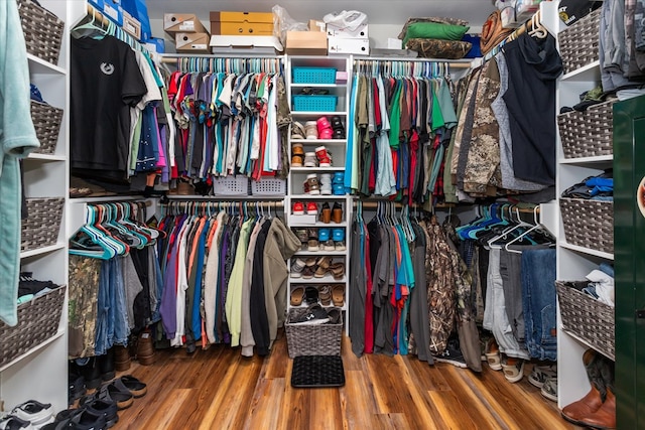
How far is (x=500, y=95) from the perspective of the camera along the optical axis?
1.80m

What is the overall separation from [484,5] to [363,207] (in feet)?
6.06

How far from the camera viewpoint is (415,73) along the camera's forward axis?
8.34 feet

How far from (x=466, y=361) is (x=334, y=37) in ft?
7.78

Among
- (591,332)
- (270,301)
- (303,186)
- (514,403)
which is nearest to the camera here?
(591,332)

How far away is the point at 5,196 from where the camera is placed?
3.38 feet

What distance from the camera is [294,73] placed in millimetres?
2525

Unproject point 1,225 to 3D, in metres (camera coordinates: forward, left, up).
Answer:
(1.03, 0.99, -0.03)

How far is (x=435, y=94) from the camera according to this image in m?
2.25

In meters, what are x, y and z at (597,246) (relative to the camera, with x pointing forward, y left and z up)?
(1.46, -1.20, -0.14)

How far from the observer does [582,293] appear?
1.50 metres

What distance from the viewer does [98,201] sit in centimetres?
191

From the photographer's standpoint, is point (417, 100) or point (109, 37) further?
point (417, 100)

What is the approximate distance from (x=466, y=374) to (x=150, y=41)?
307 centimetres

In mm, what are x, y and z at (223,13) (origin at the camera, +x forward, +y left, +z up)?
(2414, 718, 1458)

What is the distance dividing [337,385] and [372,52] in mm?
2303

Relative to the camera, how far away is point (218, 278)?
2.17m

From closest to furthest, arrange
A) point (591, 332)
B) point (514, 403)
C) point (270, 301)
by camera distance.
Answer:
point (591, 332)
point (514, 403)
point (270, 301)

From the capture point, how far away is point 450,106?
2186mm

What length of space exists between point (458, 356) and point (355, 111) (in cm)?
176

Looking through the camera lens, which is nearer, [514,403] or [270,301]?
[514,403]

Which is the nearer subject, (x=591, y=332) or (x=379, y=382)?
(x=591, y=332)

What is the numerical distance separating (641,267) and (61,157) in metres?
2.41
